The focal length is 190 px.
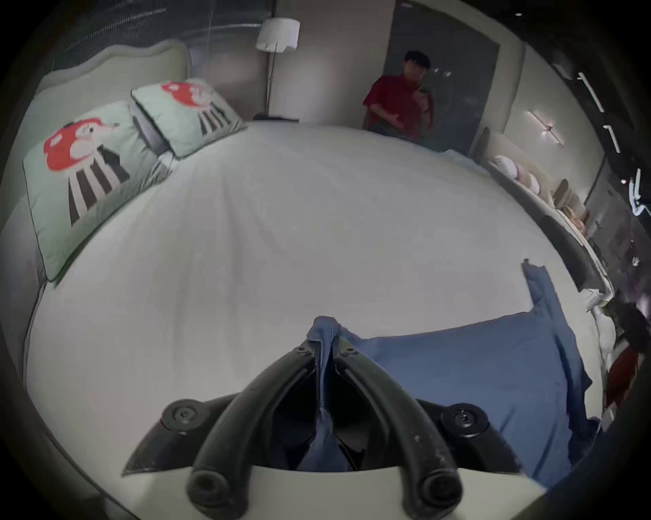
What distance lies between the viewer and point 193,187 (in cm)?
32.4

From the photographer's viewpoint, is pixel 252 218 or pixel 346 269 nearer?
pixel 346 269

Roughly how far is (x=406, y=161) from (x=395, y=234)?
44.8cm

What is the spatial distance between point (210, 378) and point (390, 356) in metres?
0.16

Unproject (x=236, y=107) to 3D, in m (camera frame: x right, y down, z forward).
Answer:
(-0.843, -1.460, 1.327)

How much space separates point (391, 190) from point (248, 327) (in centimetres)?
37.5

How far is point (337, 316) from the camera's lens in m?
0.18

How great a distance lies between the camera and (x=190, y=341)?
146 mm

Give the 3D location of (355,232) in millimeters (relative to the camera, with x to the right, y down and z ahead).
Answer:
(43, -40, 271)

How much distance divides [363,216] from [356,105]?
2312 mm

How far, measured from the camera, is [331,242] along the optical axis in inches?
9.92

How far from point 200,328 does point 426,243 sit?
0.32 metres

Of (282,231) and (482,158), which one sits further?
(482,158)

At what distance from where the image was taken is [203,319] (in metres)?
0.16

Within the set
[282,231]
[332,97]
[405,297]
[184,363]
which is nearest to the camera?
[184,363]

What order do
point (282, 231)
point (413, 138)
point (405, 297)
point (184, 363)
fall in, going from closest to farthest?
point (184, 363) → point (405, 297) → point (282, 231) → point (413, 138)

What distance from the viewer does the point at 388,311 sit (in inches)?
7.62

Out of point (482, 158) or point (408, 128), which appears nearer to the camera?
point (408, 128)

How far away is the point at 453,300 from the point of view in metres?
0.21

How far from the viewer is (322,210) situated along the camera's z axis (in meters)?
0.30

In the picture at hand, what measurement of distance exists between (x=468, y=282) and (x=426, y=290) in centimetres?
8.6

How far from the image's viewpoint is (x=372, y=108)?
110.3 centimetres

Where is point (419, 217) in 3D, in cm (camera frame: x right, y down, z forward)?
(17.4, -8.0, 32.5)
